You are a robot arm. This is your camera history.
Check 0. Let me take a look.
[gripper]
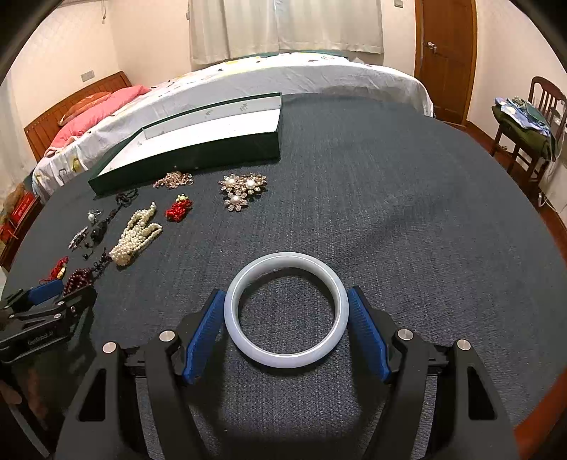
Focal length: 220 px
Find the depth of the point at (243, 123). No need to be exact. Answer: ~334mm.
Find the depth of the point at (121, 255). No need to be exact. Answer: ~155mm.
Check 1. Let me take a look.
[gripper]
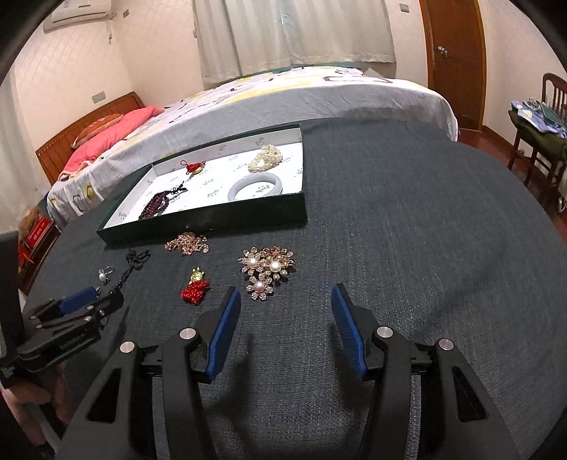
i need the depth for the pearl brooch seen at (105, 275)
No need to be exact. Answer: ~210mm.
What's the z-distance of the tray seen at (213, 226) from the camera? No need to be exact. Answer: ~227mm.
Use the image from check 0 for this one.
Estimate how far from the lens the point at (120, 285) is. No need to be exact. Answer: ~149mm.
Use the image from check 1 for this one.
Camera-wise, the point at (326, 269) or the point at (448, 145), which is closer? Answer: The point at (326, 269).
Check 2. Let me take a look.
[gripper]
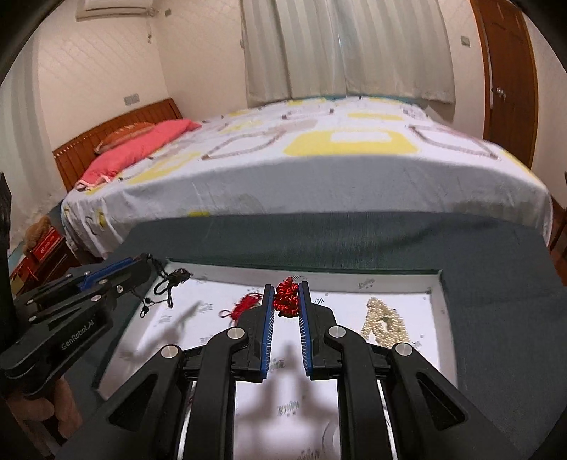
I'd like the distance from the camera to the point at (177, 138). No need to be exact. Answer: ~1179mm.
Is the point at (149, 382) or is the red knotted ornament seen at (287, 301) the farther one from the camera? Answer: The red knotted ornament seen at (287, 301).
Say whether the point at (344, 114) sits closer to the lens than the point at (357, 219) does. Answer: No.
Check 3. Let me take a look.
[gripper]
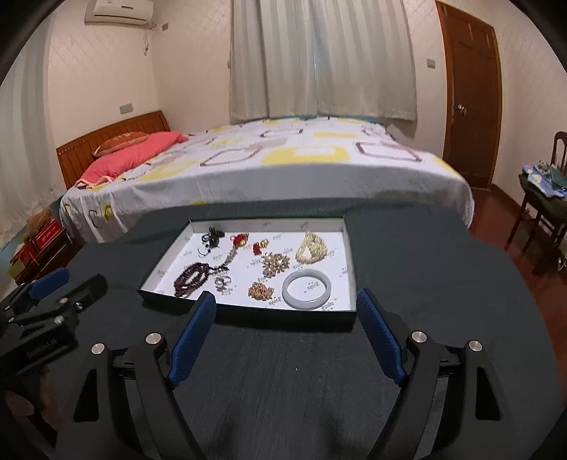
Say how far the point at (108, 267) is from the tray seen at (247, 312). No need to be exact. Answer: ~396mm.
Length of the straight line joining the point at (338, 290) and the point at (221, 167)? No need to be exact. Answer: ~528mm.
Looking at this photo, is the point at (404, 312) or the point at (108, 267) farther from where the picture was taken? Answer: The point at (108, 267).
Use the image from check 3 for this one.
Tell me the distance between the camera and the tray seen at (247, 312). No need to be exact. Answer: ~251mm.
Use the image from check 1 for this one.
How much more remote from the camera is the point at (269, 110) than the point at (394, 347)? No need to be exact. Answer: ~411mm.
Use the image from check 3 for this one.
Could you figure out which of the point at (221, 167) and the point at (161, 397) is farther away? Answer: The point at (221, 167).
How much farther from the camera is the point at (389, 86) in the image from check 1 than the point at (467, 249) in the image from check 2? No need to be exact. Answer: 168mm.
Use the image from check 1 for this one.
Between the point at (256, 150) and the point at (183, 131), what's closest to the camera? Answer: The point at (256, 150).
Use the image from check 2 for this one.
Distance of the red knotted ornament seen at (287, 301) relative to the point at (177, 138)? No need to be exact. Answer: ~1442mm.
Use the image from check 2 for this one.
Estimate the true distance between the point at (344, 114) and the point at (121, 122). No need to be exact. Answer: ~1642mm.
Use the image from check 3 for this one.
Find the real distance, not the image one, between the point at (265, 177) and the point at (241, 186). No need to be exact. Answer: ~77mm.
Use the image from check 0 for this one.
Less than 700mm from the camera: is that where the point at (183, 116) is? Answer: Yes.
